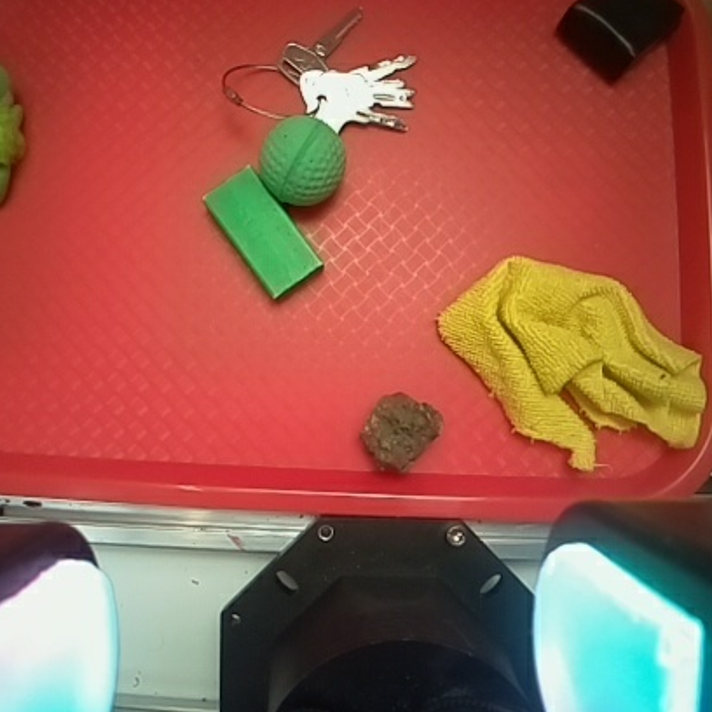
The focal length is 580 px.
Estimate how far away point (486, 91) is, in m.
0.295
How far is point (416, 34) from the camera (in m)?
0.298
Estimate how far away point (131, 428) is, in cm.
28.1
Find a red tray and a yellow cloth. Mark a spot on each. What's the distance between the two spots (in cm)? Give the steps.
Red tray: pixel (297, 479), depth ≈ 27.0 cm
Yellow cloth: pixel (573, 353), depth ≈ 25.5 cm
Difference in the image plane ≈ 13.7 cm
Depth difference = 27.0 - 25.5 = 1.5 cm
Total distance = √(difference in the image plane² + depth difference²) = √(13.7² + 1.5²) = 13.8 cm
